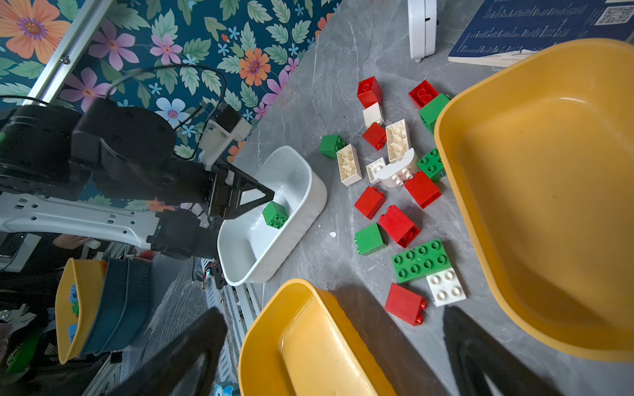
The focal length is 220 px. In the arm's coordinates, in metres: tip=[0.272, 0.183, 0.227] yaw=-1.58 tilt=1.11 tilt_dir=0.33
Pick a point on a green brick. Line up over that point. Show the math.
Green brick: at (426, 260)
Spot straight below the gripper: (436, 326)
Error right in the picture ≈ 0.008 m (measured in the arm's xy plane; from this camera angle, the point appears left of the landing spot)
Error up in the picture ≈ 0.062 m
Picture right, in the arm's axes = (cos(yaw), sin(yaw)) = (cos(-1.58), sin(-1.58)) = (-0.009, -1.000)
Picture up, in the arm's axes = (-sin(yaw), cos(yaw)) = (1.000, -0.009)
Move = error right × picture right + error up × picture up = 0.008 × (-0.009, -1.000) + 0.062 × (1.000, -0.009) = (0.062, -0.009) m
Goal = tip + move = (0.272, 0.183) + (0.062, -0.009) = (0.334, 0.174) m
Distance to move = √(0.062² + (-0.009)²) = 0.063 m
Lined up to begin with (within 0.02 m)? 0.063 ≥ 0.02, so no
